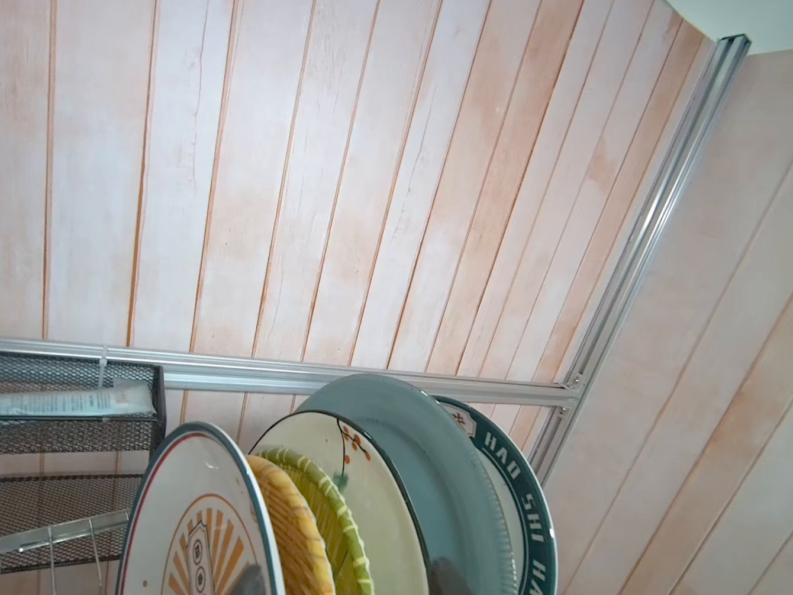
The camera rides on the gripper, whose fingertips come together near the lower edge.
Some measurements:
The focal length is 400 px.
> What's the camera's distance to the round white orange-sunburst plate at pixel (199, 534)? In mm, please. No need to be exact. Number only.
225
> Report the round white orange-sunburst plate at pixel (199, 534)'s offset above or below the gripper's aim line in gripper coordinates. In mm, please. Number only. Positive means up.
-98
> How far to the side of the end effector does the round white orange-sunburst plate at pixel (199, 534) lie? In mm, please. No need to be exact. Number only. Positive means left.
+81
